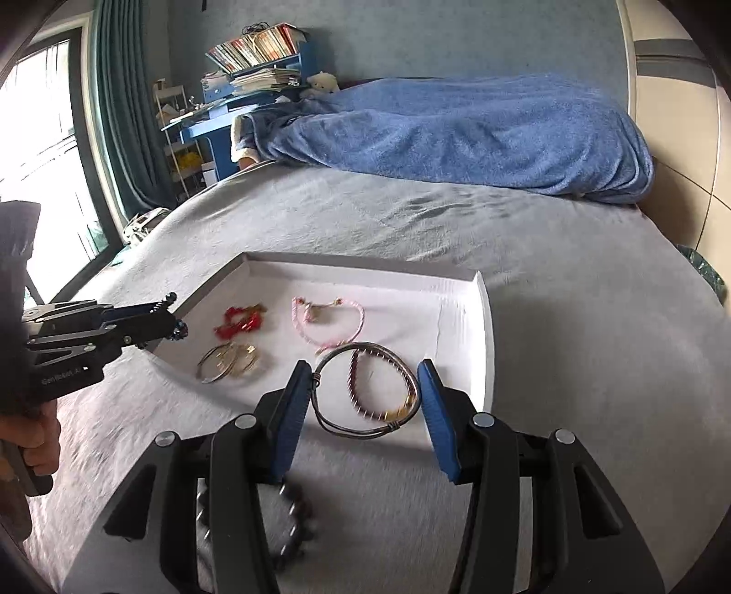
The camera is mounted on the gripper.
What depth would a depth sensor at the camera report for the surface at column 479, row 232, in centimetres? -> The camera is 40.8 cm from the surface at column 479, row 232.
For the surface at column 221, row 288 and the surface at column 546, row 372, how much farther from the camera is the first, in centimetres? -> My estimate is 11.2 cm.
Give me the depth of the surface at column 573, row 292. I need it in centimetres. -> Depth: 28.1 cm.
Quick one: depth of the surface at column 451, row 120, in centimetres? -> About 65.7 cm from the camera.
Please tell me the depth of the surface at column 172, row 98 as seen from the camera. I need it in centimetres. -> Estimated at 130.3 cm.
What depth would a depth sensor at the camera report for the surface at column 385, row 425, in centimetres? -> About 18.6 cm.
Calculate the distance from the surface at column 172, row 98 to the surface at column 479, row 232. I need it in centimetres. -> My estimate is 228.5 cm.
